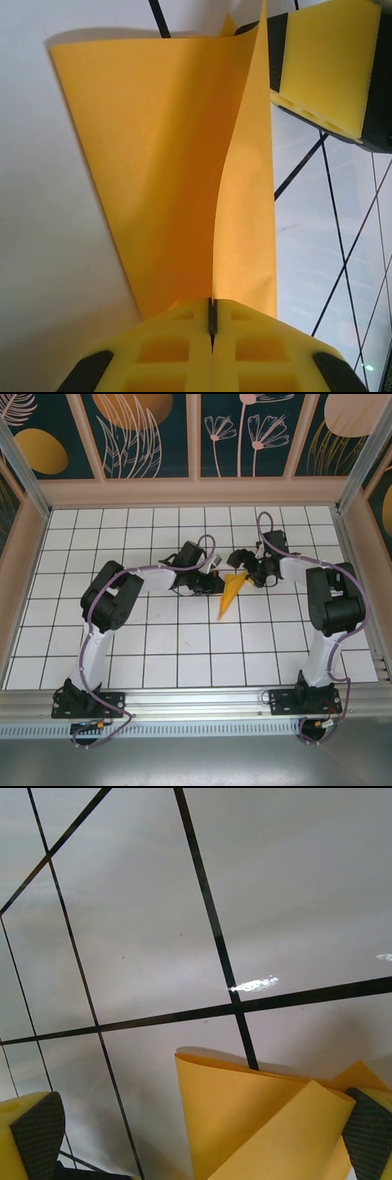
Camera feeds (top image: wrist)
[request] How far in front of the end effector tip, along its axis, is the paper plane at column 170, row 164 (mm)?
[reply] ~24 millimetres
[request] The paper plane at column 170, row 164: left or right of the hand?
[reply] Left
